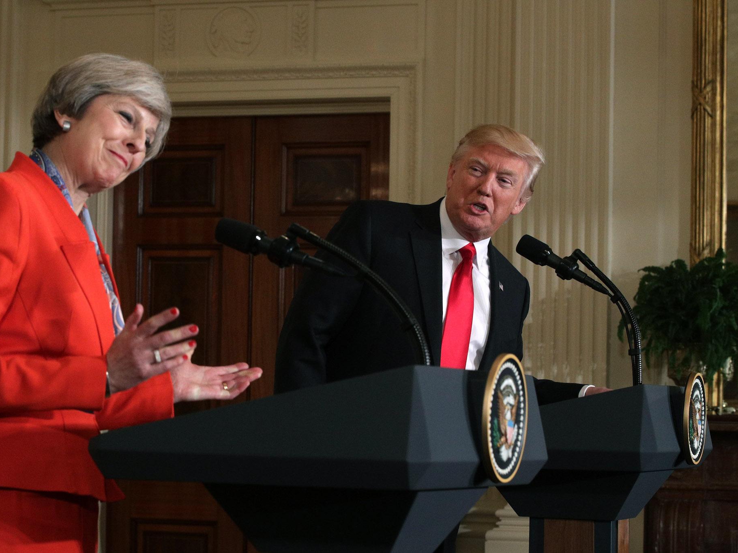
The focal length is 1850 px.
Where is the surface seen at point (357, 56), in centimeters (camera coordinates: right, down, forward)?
(-6, -116, 977)

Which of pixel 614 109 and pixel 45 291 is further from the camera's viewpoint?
pixel 614 109

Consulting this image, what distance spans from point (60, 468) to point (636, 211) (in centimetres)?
660

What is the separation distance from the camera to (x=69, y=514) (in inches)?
108

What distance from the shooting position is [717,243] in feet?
29.0

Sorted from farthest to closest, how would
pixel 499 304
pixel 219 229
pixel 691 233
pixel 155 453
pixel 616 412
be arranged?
1. pixel 691 233
2. pixel 499 304
3. pixel 616 412
4. pixel 219 229
5. pixel 155 453

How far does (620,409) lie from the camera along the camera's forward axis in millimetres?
3946

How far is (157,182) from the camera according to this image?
34.0 ft

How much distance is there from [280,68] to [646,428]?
6.15m

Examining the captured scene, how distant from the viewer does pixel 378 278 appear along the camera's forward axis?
284 centimetres

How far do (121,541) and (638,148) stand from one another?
345cm

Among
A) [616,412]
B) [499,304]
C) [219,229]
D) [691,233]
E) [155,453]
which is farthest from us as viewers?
[691,233]

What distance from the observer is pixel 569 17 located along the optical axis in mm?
9235

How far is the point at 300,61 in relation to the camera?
387 inches

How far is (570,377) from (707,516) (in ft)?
3.27

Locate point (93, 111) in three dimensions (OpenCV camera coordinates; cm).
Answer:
(-46, -28, 309)

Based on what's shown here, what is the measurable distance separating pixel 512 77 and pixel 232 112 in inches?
65.4

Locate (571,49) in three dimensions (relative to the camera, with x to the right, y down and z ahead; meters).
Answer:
(1.01, -1.13, 9.20)

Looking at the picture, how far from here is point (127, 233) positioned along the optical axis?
1033 centimetres

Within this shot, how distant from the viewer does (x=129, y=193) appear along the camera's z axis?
10.4 meters

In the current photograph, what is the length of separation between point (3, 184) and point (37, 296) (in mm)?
175

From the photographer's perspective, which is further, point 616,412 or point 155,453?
point 616,412
